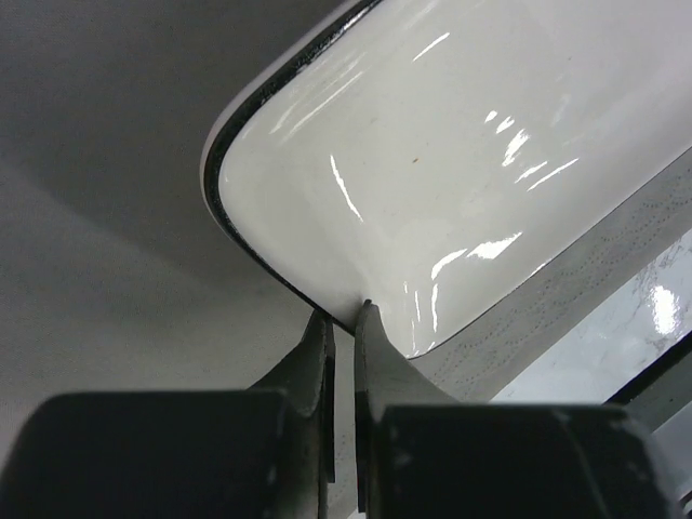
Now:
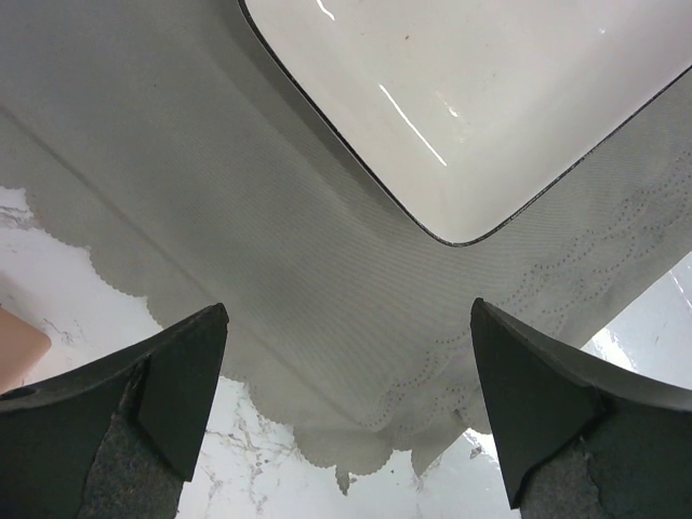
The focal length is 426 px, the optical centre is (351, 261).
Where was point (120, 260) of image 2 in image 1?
out of view
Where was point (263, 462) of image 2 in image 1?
out of view
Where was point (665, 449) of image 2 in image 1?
on the gripper
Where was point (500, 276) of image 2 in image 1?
[441, 347]
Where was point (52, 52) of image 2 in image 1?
out of view
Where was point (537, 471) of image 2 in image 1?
on the gripper
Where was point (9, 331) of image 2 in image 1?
out of view
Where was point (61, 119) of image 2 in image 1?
out of view
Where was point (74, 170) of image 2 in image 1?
out of view
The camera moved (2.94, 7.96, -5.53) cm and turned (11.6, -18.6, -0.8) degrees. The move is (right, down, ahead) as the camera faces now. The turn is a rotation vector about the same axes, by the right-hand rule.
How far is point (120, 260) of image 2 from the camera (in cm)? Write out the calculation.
Same point in image 1: out of view, so can't triangulate
Estimated depth ≈ 21.5 cm
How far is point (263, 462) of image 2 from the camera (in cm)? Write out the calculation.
Same point in image 1: out of view, so can't triangulate
Estimated depth ≈ 27.2 cm
